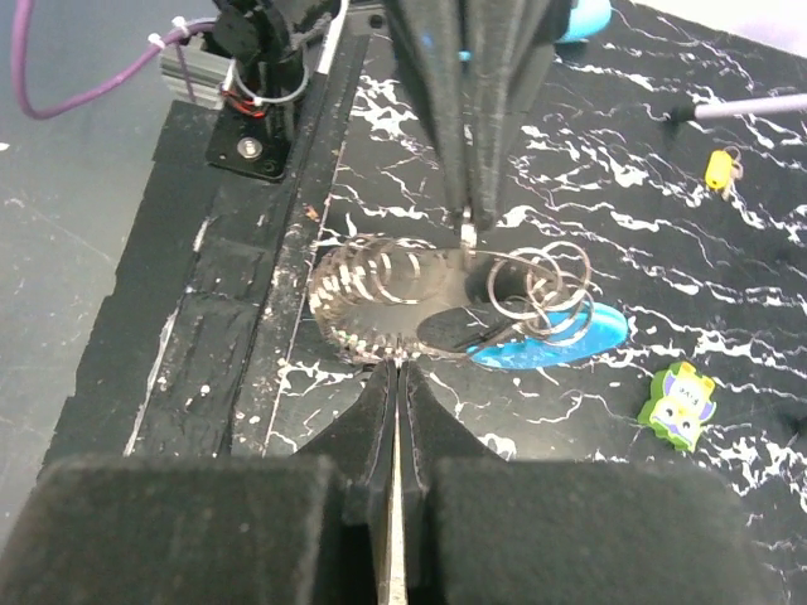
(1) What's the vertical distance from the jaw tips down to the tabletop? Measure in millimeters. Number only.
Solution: 267
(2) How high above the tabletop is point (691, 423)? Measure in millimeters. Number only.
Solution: 19
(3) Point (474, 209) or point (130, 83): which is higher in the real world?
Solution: point (474, 209)
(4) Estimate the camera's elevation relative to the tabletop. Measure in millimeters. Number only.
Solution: 414
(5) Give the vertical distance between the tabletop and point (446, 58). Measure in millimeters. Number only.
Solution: 314
